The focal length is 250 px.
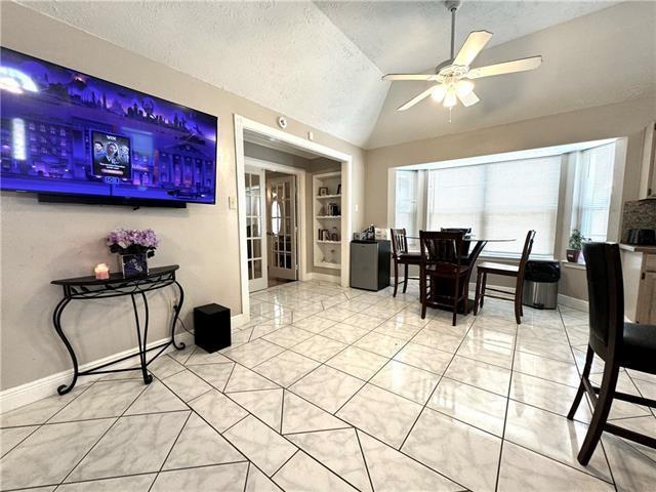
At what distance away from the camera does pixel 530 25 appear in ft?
8.05

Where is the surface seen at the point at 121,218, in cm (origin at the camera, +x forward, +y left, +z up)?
(191, 156, 20)

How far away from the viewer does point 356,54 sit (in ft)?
9.47

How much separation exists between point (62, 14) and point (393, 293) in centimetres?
419

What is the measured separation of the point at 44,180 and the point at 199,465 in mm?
1845

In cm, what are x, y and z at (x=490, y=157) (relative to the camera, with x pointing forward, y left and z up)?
(366, -234, 128)

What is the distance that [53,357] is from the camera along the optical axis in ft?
5.51

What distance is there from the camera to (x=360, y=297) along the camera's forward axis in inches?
150

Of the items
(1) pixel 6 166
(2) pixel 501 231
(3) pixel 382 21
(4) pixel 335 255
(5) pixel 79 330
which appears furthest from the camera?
(4) pixel 335 255

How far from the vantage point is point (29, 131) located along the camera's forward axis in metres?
1.47

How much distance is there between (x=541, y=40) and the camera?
2.56 meters

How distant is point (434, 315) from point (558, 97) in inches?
114

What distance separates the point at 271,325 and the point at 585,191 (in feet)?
14.5

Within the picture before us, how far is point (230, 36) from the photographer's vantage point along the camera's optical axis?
215 cm

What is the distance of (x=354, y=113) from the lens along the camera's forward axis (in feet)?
12.1

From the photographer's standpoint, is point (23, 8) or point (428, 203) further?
point (428, 203)

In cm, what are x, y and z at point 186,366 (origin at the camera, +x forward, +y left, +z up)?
(202, 113, -96)

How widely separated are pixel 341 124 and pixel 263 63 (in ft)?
5.03

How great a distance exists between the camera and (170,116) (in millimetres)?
2055

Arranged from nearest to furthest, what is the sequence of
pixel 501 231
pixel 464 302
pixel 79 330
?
pixel 79 330 → pixel 464 302 → pixel 501 231

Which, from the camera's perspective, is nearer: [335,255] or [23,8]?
[23,8]

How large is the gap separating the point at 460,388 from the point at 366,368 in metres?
0.65

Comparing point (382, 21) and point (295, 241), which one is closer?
point (382, 21)
